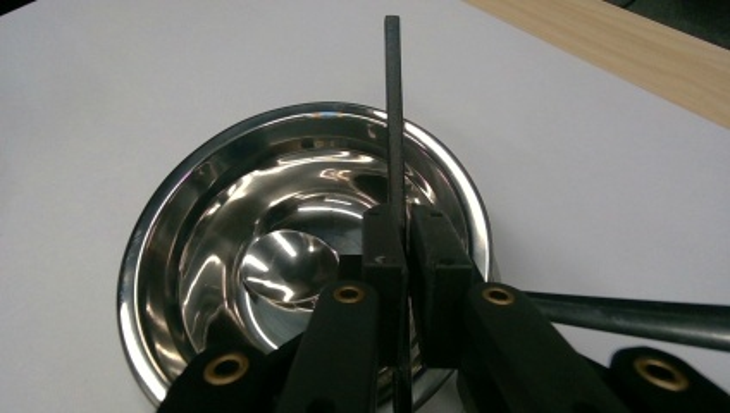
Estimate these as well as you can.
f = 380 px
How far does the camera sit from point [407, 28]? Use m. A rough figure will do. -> Close to 0.27 m.
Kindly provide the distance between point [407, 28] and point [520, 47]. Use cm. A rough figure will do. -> They're about 8 cm apart.
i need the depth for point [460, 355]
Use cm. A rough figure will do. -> Approximately 7 cm.
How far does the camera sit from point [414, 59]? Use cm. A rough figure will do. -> Roughly 26 cm from the viewpoint.
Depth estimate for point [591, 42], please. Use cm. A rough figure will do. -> It's 28 cm away.
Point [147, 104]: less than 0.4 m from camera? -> yes
